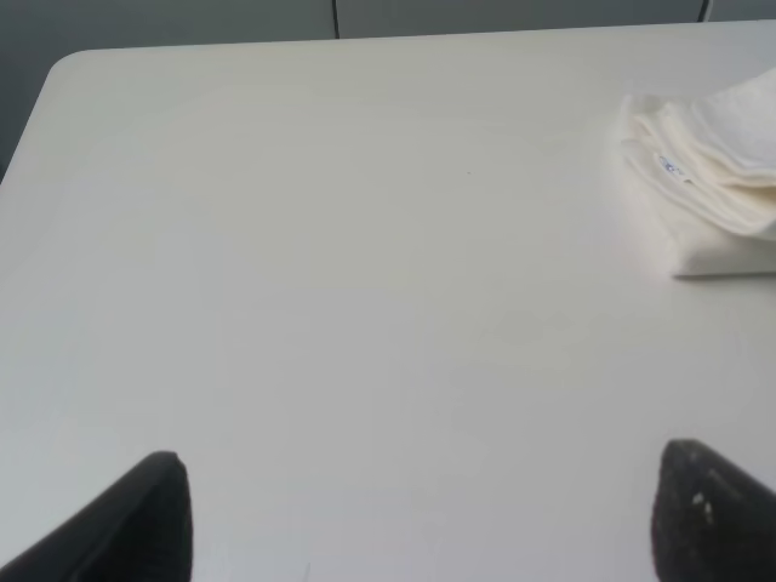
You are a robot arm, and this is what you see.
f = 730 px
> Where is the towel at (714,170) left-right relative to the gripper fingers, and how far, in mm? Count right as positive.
208
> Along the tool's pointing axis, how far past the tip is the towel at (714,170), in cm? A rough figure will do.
37
